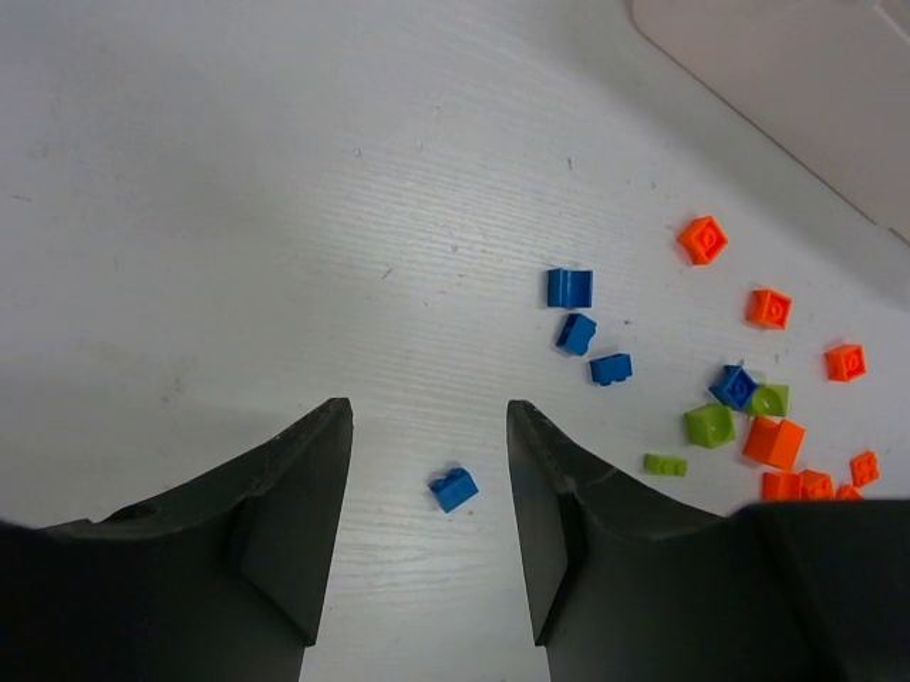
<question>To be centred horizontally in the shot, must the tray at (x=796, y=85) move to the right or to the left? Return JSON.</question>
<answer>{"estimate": "left"}</answer>
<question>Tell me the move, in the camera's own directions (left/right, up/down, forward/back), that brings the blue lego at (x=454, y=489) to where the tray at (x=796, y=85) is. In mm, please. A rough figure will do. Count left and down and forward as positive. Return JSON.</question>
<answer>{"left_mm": -141, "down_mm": -163, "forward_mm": 11}</answer>
